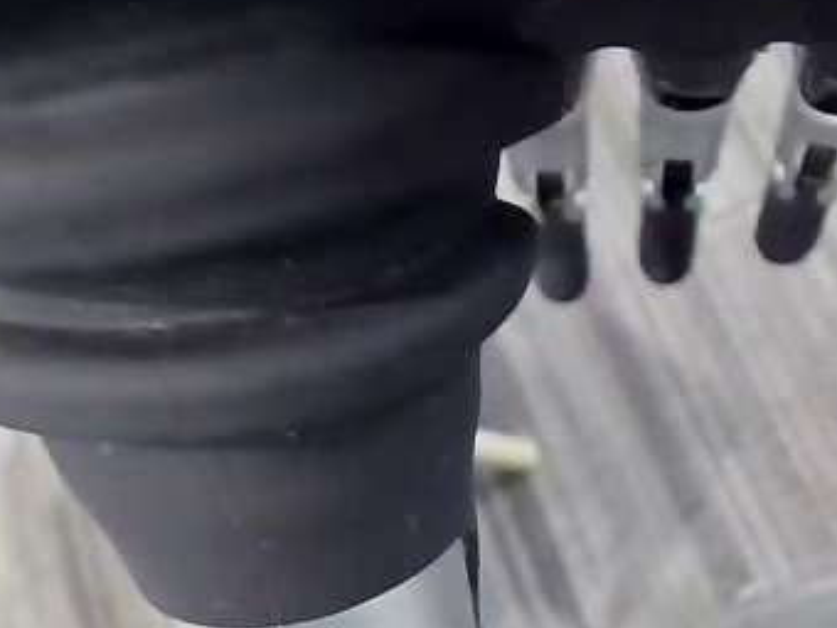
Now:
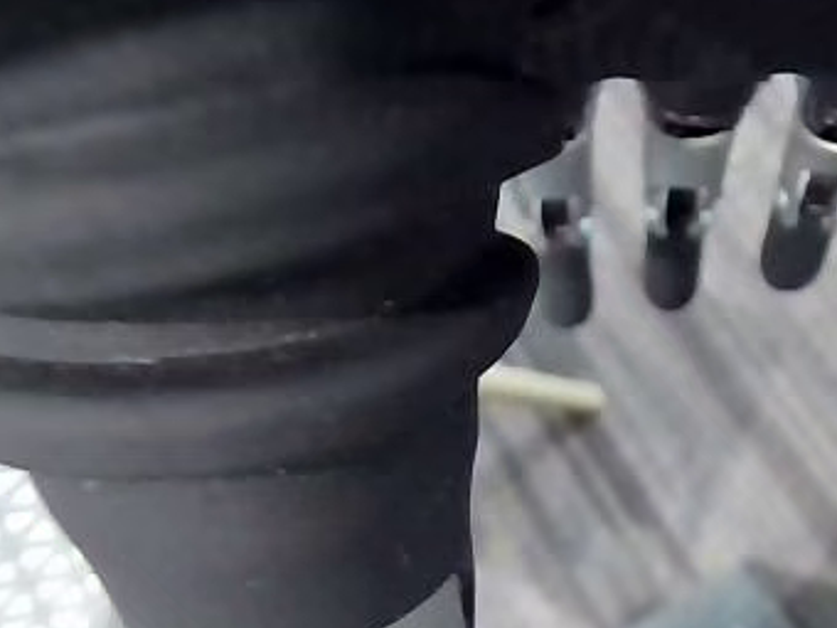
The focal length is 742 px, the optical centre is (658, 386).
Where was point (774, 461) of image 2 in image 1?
[714, 562]
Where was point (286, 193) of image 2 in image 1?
on the gripper
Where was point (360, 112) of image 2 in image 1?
on the gripper
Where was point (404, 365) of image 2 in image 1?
on the gripper
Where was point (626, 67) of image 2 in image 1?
on the gripper
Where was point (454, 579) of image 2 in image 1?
on the gripper
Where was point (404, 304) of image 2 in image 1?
on the gripper
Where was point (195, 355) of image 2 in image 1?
on the gripper
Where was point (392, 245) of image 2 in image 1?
on the gripper
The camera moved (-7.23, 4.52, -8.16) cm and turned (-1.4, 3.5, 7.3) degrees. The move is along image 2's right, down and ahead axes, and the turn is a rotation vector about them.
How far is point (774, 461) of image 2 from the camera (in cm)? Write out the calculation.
In image 1: (714, 562)
Lens distortion: small
Without the rotation = (714, 562) rotated by (1.4, -3.5, -7.3) degrees = (689, 537)
Disparity in x = 689 − 774 = -85 px
Pixels from centre = 689 − 658 = 31 px
Depth = (focal length × move right − pixels from centre × move ahead) / disparity = (742 × (-7.23) − 31 × (-8.16)) / (-85) = (-5364.66 − (-252.96)) / (-85) = -5111.7 / (-85) = 60.1 cm
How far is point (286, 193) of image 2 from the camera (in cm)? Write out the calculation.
In image 1: it moves with the camera, so can't triangulate
Depth ≈ 4.3 cm
